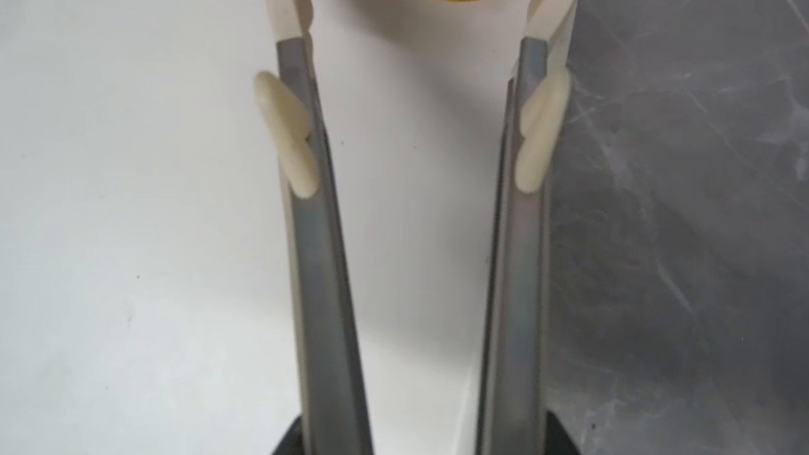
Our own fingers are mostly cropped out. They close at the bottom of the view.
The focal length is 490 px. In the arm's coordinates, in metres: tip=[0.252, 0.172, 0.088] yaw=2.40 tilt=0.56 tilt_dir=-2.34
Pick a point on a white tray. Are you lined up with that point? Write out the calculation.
White tray: at (39, 345)
Spot straight below the gripper: (412, 334)
Error right in the image ≈ -0.125 m
Error up in the image ≈ -0.001 m
Image right, in the arm's axes = (cos(yaw), sin(yaw)) = (cos(2.40), sin(2.40)) = (-0.737, 0.675)
Image up, in the arm's axes = (-sin(yaw), cos(yaw)) = (-0.675, -0.737)
Move = error right · image right + error up · image up = -0.125 · (-0.737, 0.675) + (-0.001) · (-0.675, -0.737) = (0.093, -0.084) m
Target = tip + move = (0.252, 0.172) + (0.093, -0.084) = (0.345, 0.088) m
Distance to move = √(0.093² + (-0.084)²) = 0.125 m
Lined up (within 0.02 m)? 0.125 ≥ 0.02, so no
